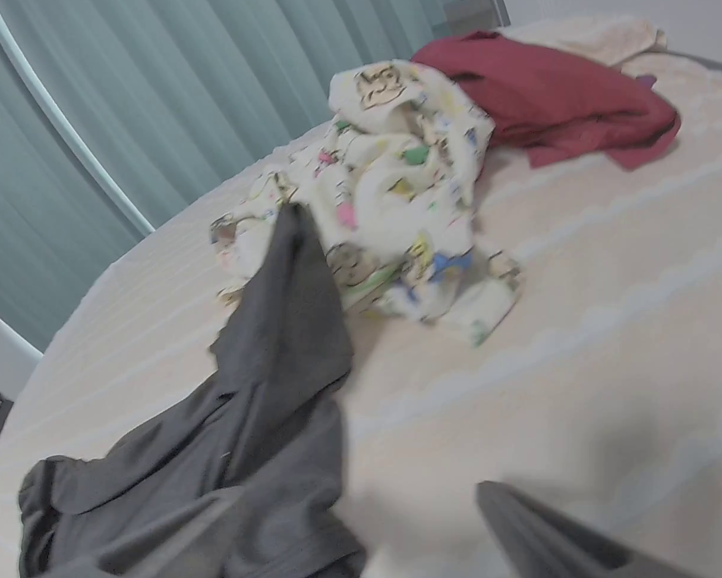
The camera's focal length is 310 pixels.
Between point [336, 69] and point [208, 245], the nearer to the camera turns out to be point [208, 245].
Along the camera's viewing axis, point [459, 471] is 110 mm out.
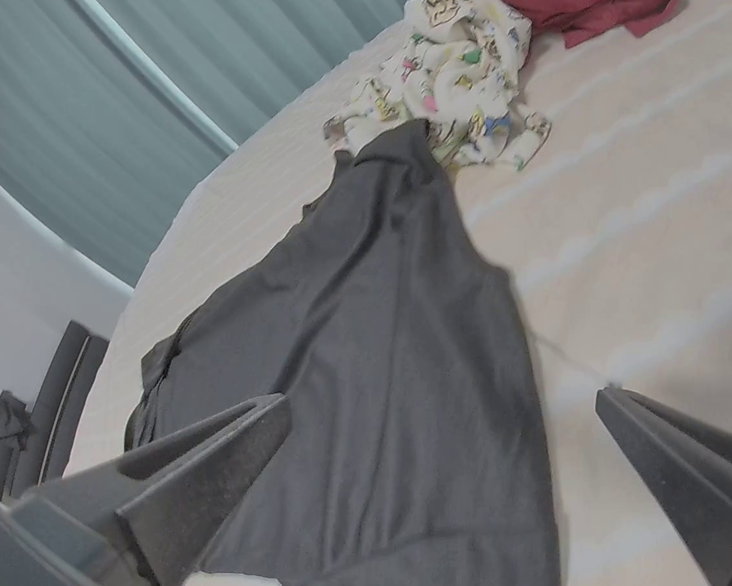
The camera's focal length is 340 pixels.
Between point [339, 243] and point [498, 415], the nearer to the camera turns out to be point [498, 415].
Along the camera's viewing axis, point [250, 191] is 756 mm out.
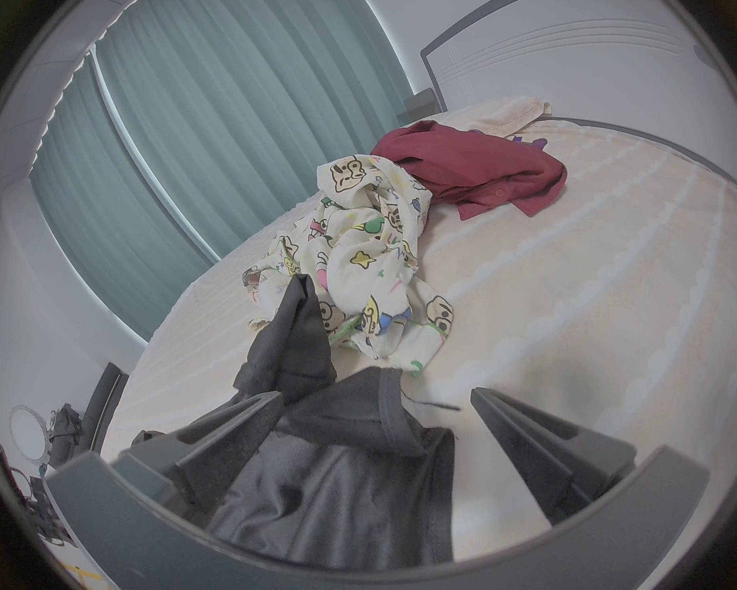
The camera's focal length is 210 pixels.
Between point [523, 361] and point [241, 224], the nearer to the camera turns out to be point [523, 361].
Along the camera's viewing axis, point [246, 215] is 1248 mm out.
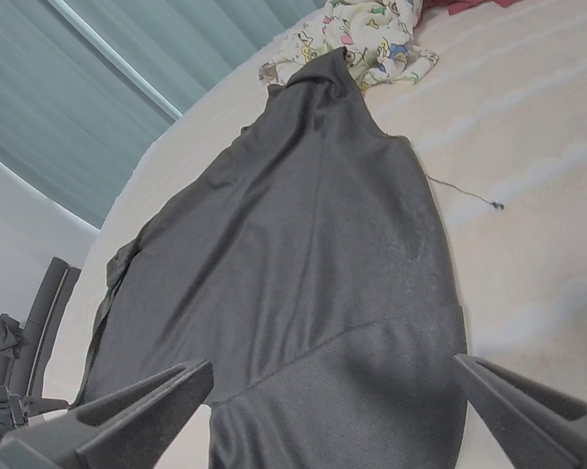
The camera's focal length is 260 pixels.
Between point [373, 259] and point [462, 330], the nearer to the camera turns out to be point [462, 330].
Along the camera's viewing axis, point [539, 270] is 99 mm out.
